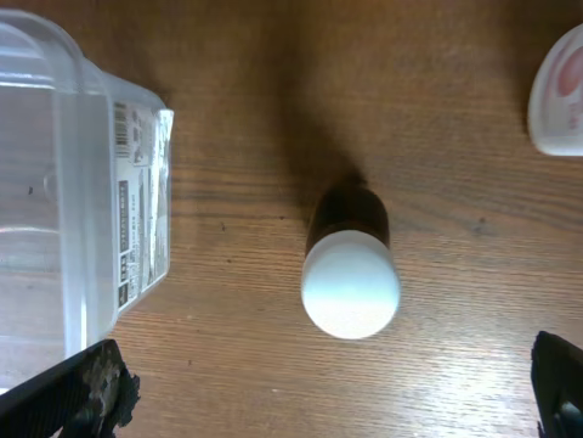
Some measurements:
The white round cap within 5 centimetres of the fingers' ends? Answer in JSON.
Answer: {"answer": true}
